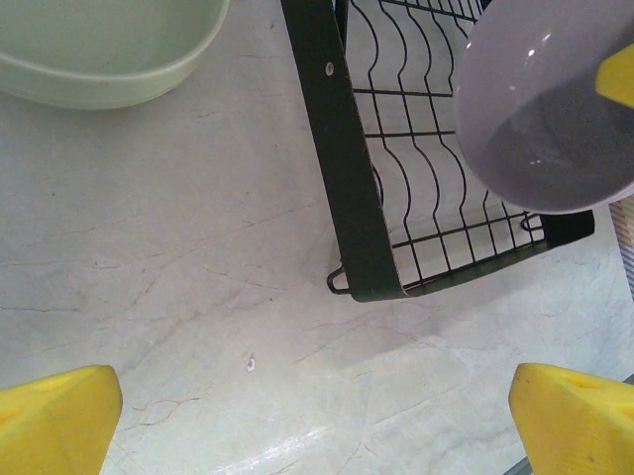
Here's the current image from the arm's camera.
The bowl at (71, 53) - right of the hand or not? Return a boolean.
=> False
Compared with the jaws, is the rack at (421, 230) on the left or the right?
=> right
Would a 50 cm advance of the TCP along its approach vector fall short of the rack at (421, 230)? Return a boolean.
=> False
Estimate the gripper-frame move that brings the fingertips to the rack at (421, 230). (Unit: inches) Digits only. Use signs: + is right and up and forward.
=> [3.9, -3.0, 9.9]
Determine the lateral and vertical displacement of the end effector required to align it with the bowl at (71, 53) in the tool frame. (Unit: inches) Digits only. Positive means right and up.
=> [-5.5, 2.8]
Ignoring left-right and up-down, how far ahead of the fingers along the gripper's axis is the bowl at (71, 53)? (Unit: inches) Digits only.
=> 7.1
